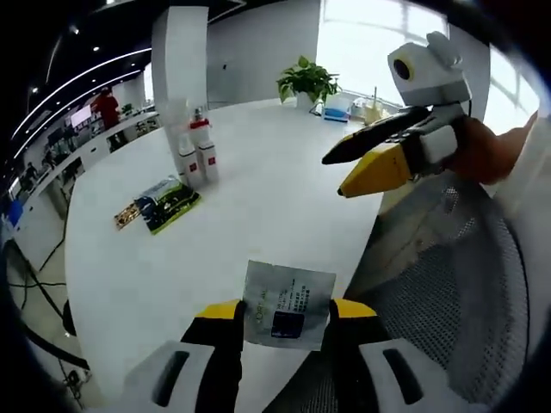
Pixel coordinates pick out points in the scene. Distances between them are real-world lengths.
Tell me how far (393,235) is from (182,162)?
37.9 centimetres

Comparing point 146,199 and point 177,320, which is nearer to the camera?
point 177,320

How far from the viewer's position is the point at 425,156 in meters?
0.081

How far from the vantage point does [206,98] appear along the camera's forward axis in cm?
217.0

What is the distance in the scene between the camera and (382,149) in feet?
0.289

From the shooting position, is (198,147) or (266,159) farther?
(266,159)

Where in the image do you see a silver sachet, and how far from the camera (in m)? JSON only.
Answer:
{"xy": [287, 303], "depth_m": 0.106}

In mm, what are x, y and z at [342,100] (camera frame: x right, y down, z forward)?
(308, -622, 778)

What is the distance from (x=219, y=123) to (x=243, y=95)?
2.412m

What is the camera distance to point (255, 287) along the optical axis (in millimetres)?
109

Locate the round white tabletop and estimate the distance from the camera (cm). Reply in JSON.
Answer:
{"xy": [284, 185], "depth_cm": 34.1}

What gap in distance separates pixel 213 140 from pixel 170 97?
224.6cm

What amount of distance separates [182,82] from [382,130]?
9.236 ft

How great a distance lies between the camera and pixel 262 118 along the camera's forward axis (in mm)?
764

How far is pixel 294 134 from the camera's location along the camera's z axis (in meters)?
0.578

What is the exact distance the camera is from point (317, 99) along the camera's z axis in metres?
0.892

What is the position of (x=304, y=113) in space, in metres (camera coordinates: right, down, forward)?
(0.116, -0.592, 0.901)

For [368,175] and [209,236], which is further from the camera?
[209,236]

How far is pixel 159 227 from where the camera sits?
24.7 cm
